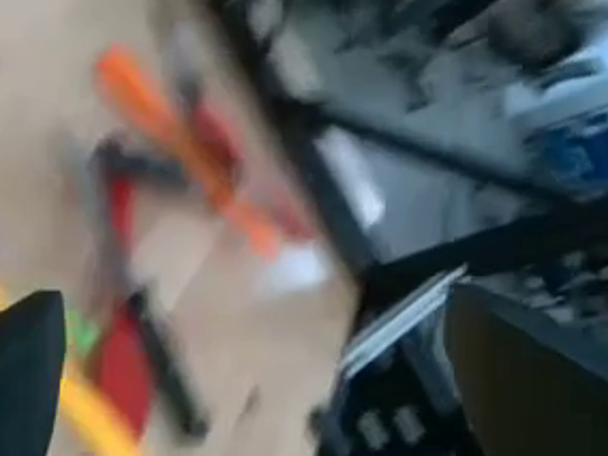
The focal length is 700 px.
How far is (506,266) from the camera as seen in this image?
69.8cm

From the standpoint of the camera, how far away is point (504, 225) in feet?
2.268

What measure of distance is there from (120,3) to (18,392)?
480 millimetres

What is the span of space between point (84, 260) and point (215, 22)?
32.9cm

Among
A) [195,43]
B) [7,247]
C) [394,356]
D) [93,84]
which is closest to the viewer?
[7,247]

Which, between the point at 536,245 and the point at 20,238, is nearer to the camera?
the point at 20,238

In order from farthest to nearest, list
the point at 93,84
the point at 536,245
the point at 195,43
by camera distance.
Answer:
the point at 536,245 > the point at 195,43 > the point at 93,84

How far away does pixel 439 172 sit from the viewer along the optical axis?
2.196 ft

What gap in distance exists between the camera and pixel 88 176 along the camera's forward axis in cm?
41.6

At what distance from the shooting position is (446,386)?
83.0 cm

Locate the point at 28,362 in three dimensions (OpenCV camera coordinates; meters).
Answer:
(-0.035, 0.017, 0.085)

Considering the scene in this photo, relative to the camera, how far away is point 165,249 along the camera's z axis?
46.7cm

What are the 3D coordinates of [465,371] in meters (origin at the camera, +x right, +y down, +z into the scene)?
(0.022, 0.020, 0.106)

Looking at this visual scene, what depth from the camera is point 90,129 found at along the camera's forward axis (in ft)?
1.416

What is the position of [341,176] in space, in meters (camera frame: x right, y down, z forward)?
(0.036, -0.056, 0.761)

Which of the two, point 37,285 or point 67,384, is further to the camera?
point 37,285

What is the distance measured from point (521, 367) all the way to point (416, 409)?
74.3cm

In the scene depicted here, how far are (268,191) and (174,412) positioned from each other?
26.4 centimetres

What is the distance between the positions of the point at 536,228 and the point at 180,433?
403mm

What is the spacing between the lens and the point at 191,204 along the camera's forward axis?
511 mm

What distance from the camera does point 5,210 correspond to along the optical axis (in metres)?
0.347

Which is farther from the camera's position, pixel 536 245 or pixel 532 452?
pixel 536 245

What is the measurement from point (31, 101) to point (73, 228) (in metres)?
0.080
